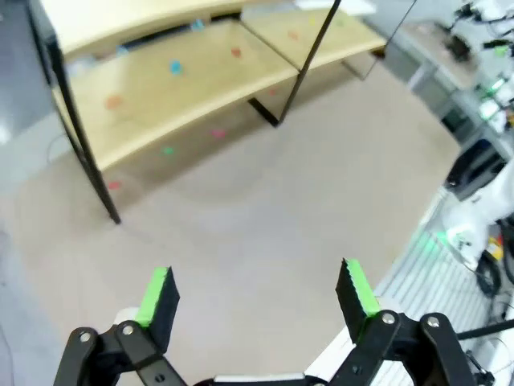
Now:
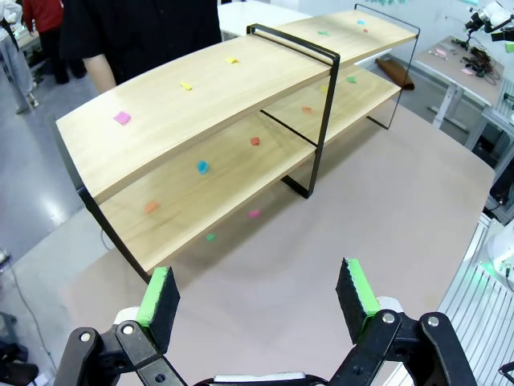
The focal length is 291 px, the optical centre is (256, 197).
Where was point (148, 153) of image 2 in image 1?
[136, 15]
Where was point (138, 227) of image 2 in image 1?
[97, 121]
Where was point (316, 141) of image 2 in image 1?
[300, 66]
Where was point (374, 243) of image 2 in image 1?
[340, 184]
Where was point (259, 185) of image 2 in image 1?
[237, 95]
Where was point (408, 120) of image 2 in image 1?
[384, 78]
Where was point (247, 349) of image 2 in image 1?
[199, 278]
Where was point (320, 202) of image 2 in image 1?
[289, 134]
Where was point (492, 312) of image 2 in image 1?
[442, 281]
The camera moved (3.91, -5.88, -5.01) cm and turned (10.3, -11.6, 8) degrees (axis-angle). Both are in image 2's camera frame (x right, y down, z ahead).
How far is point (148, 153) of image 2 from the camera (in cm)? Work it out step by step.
Match in image 1: (136, 15)
Lens distortion: too large to triangulate
Depth by eye ~ 30.3 cm
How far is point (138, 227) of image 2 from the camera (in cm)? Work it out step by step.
Match in image 1: (97, 121)
Lens distortion: too large to triangulate
Depth by eye ~ 45.4 cm
